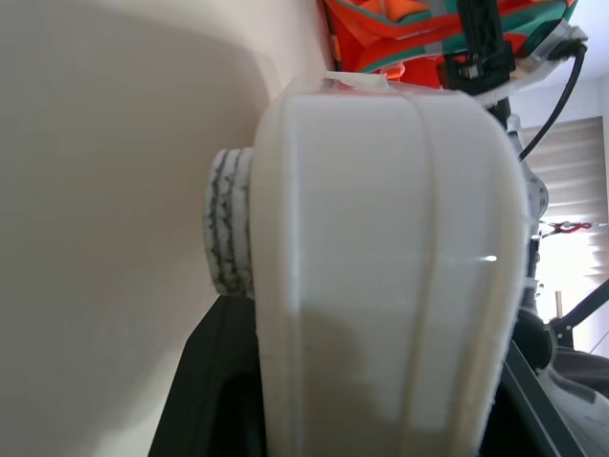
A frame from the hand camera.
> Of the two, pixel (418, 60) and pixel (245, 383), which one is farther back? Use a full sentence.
Of pixel (418, 60) and pixel (245, 383), the one farther from the camera is pixel (418, 60).
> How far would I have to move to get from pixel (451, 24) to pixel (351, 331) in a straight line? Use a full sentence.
The distance from pixel (451, 24) to pixel (351, 331) is 36.5cm.
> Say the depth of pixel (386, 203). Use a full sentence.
Along the camera's viewing axis, pixel (386, 203) is 5.4cm out.
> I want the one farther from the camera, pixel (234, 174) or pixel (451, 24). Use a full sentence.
Of pixel (234, 174) and pixel (451, 24), the one farther from the camera is pixel (451, 24).
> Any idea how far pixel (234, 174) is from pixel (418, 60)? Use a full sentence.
Measured in 3D, the distance from pixel (234, 174) to pixel (418, 60) is 37.8cm.
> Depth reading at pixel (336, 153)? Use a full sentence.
From the look of it, pixel (336, 153) is 5.6cm from the camera.
